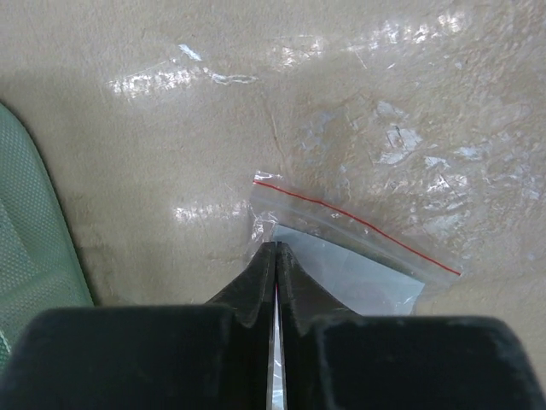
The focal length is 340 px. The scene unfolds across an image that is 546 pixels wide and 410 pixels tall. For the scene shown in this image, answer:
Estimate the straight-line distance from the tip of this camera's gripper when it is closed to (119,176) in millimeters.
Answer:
78

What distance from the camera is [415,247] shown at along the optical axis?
5.65 inches

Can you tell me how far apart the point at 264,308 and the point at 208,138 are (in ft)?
0.28

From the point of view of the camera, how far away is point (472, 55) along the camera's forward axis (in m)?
0.12

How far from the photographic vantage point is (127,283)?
17.1 cm

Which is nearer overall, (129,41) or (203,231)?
(129,41)

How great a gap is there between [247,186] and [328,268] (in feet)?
0.17

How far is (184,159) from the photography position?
144mm

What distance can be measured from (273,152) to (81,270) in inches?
4.36

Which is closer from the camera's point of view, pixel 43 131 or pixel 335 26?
pixel 335 26

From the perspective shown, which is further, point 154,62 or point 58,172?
point 58,172

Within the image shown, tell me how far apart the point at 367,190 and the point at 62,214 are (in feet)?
0.47

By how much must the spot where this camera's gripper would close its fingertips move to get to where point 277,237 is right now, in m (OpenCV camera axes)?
(0.000, -0.006, 0.001)

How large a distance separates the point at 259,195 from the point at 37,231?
0.09 meters

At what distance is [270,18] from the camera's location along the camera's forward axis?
12.1 cm

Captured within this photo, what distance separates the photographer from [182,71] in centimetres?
13.1

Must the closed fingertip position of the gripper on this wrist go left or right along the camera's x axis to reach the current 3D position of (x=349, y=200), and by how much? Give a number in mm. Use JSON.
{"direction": "right", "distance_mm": 30}

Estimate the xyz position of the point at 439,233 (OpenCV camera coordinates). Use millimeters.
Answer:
(67, 10, 140)

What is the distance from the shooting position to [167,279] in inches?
6.56

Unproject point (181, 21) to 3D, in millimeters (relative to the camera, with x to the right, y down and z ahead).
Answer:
(-37, -71, 125)

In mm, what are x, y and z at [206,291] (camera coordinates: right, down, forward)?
(-37, 40, 166)

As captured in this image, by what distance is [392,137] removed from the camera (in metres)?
0.13

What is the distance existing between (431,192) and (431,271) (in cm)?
3.6

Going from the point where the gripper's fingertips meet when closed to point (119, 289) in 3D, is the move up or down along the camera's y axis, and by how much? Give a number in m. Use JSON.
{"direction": "down", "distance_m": 0.023}

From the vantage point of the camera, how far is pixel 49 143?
15.0 centimetres
